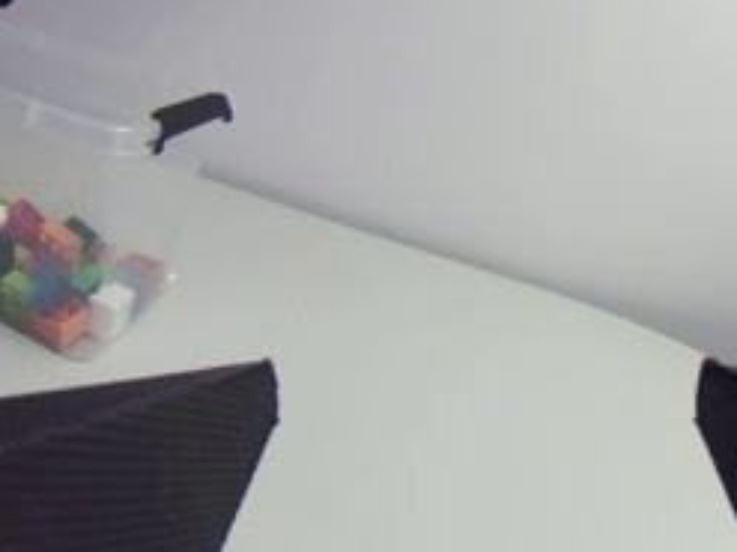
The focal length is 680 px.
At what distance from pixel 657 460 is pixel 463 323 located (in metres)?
0.238

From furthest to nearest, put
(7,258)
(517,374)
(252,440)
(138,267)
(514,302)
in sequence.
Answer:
(514,302) > (517,374) > (138,267) > (7,258) > (252,440)

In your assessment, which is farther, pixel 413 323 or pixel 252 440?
pixel 413 323

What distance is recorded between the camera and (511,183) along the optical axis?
2.582 ft

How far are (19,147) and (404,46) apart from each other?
49.0cm

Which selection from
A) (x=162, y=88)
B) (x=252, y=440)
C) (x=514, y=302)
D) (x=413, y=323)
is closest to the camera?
(x=252, y=440)

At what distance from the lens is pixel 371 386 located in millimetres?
529

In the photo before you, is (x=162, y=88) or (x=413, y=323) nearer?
(x=162, y=88)

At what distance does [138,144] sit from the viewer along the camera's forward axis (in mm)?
375

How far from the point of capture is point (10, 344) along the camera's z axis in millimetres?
443

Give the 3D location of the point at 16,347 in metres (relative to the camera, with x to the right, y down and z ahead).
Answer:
(-0.256, 0.056, 0.443)

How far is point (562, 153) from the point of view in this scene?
76.1 cm

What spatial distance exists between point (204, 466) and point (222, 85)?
79.5 cm

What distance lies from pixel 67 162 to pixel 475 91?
0.507 metres

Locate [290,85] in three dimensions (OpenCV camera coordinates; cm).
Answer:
(-9.8, -22.8, 79.9)

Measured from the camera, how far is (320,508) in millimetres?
395

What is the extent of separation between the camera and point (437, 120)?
778 millimetres

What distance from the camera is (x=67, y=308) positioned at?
1.432 feet

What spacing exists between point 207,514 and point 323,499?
33.3 cm

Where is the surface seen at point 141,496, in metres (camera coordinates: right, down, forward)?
(-0.026, 0.025, 0.071)

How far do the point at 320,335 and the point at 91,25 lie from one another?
0.569 m

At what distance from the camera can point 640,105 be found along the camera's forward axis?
72.0cm

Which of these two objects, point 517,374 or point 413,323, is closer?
point 517,374
